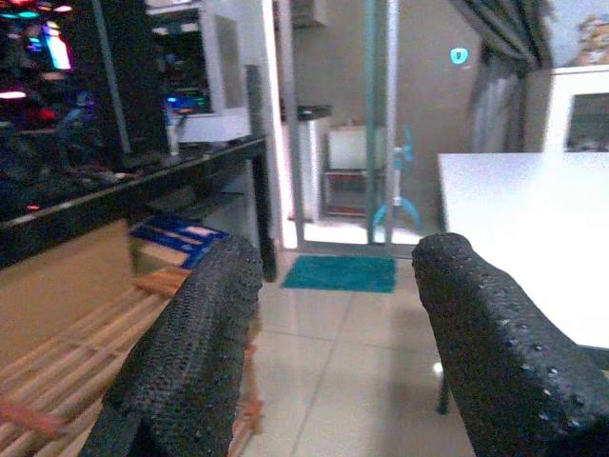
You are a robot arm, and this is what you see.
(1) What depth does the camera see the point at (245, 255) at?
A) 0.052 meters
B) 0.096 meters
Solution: B)
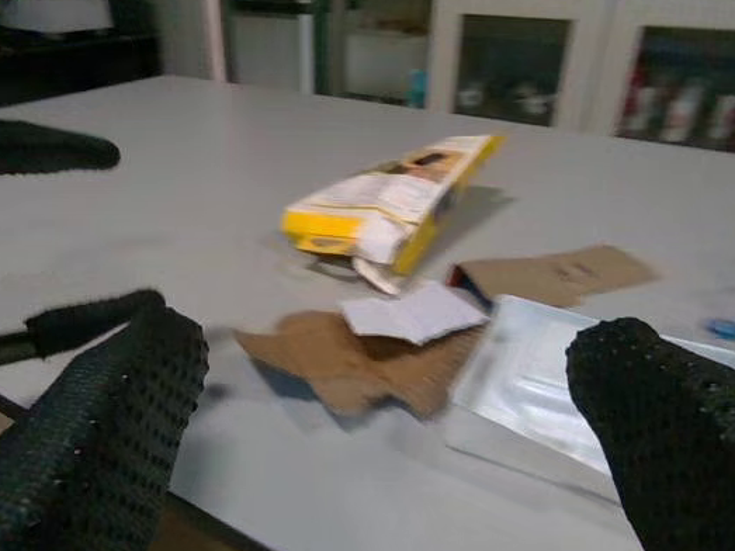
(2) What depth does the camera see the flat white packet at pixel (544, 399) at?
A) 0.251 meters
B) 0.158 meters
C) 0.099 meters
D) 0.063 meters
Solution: A)
